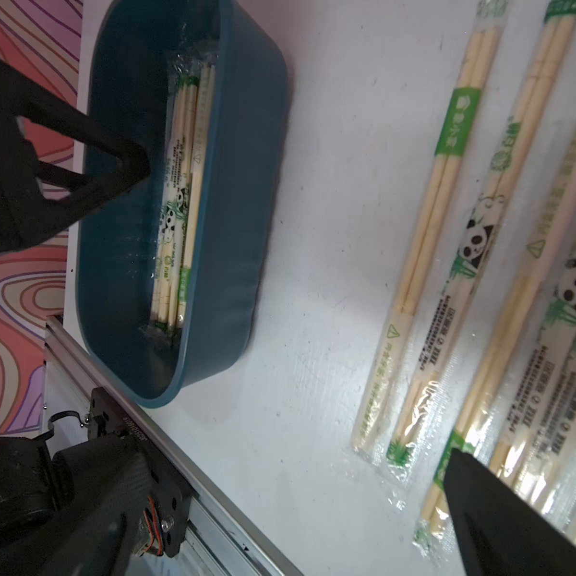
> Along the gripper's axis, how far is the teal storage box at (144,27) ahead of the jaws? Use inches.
8.8
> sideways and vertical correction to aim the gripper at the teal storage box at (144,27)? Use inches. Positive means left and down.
(4.6, -5.6)
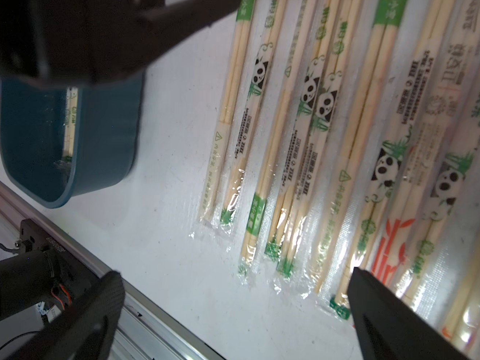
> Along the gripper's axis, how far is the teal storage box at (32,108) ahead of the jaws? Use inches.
8.4
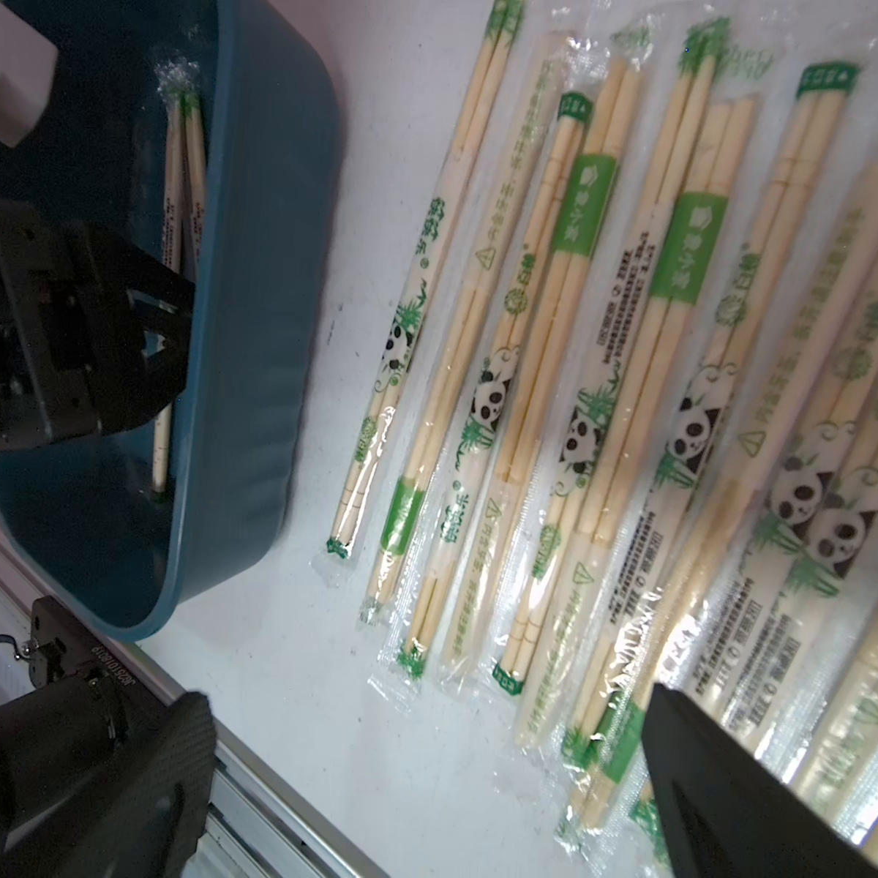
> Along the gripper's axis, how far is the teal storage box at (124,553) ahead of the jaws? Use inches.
5.3
